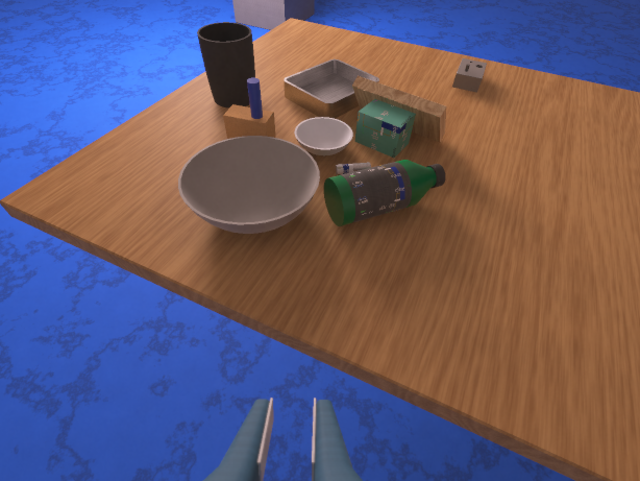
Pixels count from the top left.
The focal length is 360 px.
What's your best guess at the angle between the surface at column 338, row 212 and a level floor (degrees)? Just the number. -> 90
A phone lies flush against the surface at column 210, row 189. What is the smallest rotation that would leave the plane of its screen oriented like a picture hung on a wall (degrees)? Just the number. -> 45
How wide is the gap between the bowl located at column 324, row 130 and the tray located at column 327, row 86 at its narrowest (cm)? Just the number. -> 3.6
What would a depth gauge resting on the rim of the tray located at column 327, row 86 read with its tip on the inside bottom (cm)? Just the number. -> 2.6
